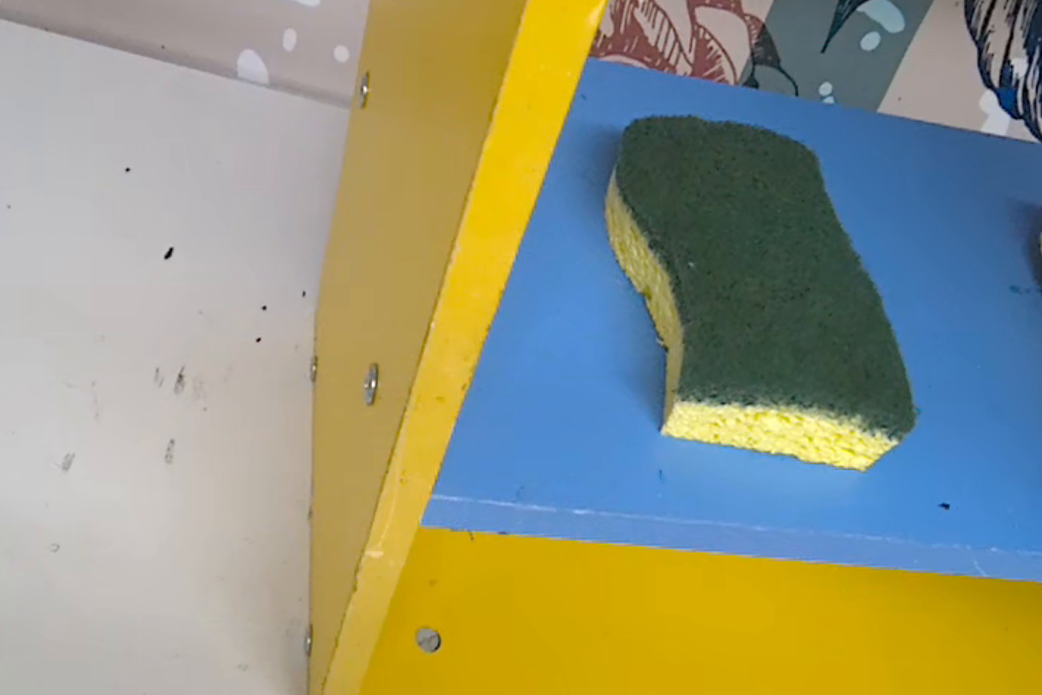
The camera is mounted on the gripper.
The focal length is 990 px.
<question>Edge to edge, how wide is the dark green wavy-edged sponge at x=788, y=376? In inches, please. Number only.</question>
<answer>2.6</answer>
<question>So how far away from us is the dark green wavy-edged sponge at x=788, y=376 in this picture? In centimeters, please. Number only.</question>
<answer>26.4</answer>
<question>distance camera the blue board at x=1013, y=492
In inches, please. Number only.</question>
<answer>11.4</answer>
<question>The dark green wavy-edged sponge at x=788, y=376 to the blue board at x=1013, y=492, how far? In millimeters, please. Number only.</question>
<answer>85</answer>
